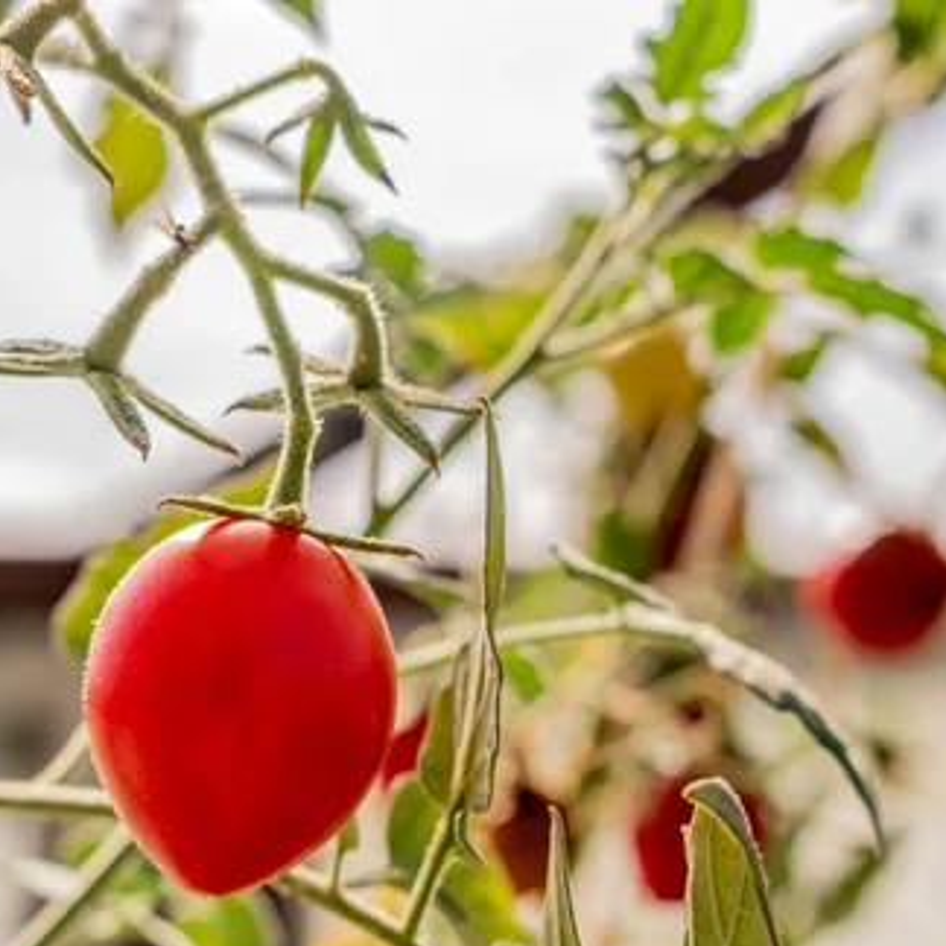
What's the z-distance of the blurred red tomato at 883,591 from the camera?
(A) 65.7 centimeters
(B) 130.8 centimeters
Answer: A
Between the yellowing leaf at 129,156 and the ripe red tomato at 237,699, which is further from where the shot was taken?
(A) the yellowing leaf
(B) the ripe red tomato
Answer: A
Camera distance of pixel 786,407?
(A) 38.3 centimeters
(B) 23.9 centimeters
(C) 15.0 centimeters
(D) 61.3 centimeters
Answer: D
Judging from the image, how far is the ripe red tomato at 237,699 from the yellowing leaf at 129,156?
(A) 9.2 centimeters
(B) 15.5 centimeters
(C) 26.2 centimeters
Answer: B
